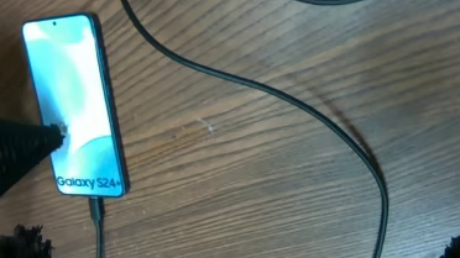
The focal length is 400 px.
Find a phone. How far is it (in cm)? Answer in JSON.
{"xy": [63, 40], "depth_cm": 32.7}
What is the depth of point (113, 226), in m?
0.368
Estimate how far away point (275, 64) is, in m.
0.287
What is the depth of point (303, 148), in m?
0.296
